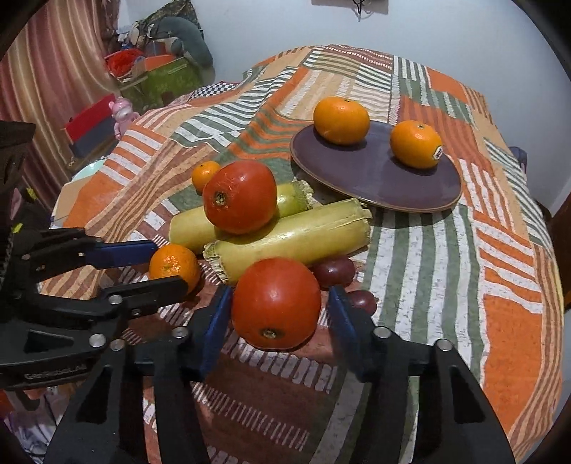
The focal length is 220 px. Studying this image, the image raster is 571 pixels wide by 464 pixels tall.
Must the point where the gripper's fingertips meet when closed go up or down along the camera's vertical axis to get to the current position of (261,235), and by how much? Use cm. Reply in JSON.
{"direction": "up", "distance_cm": 3.7}

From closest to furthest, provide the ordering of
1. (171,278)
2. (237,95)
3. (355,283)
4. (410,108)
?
1. (171,278)
2. (355,283)
3. (410,108)
4. (237,95)

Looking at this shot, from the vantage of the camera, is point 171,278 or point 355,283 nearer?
point 171,278

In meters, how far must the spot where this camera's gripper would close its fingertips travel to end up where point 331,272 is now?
0.035

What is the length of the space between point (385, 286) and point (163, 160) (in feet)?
1.010

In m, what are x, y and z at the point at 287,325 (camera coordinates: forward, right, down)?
(0.094, 0.004, 0.040)

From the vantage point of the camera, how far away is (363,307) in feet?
0.375

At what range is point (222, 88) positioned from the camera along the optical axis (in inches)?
27.54

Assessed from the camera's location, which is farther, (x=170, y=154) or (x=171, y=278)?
(x=170, y=154)

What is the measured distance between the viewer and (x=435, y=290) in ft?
0.406

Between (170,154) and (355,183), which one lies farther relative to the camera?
(170,154)

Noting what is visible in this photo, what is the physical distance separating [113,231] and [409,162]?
1.107 ft

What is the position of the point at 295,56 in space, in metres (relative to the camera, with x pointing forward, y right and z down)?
(0.391, 0.040, -0.423)

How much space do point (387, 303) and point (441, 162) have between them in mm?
190

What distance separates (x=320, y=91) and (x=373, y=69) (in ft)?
0.621

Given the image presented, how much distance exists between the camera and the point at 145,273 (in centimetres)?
14.9

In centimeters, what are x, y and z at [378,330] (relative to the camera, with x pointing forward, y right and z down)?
(7.1, 3.7, 3.5)

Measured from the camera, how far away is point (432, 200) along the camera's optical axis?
0.160 m

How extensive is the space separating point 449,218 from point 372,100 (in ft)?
0.906

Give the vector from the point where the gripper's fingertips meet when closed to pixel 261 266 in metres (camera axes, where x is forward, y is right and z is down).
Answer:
(-0.021, -0.010, -0.022)

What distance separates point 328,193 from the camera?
7.54 inches

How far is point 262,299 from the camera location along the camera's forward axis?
0.314 feet

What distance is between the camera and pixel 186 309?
13.5cm

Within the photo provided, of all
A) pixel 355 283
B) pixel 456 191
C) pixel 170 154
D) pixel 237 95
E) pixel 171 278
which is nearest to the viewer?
pixel 171 278

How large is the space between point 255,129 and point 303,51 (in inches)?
13.52

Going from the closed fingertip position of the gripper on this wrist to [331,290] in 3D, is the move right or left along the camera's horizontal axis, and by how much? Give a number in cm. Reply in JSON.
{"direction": "right", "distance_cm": 2.6}

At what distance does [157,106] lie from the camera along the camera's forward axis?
1.068 m
